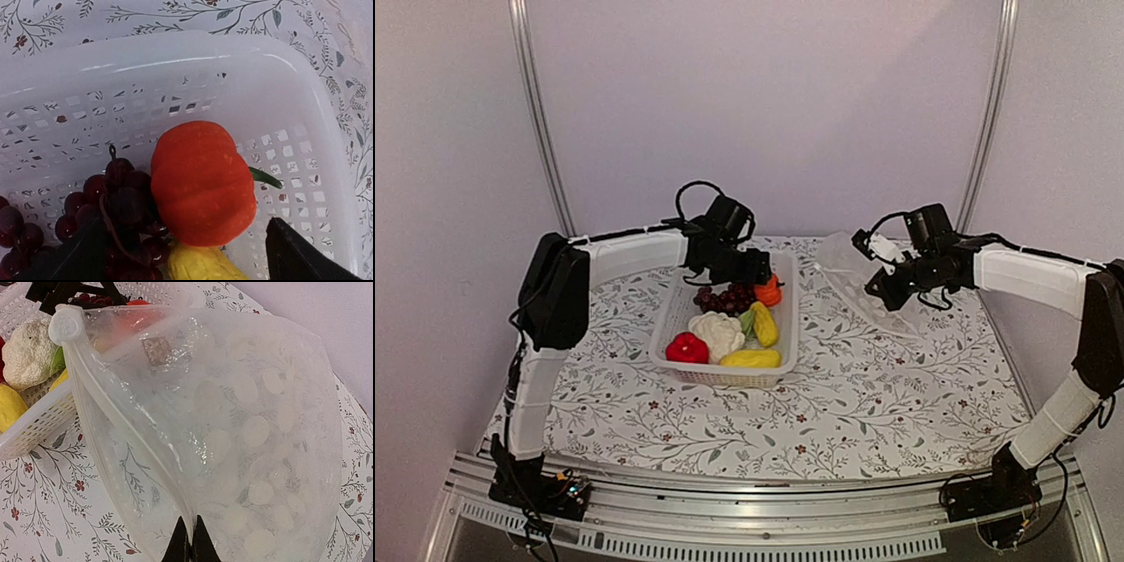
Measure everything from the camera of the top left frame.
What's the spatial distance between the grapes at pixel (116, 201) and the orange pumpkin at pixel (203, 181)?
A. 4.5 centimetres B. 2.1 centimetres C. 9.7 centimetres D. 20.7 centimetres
A
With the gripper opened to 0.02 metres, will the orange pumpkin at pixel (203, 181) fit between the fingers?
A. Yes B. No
B
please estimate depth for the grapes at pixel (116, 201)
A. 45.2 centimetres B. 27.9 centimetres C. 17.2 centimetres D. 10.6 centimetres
D
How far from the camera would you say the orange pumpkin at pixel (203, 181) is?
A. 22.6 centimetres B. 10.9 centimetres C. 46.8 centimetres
B
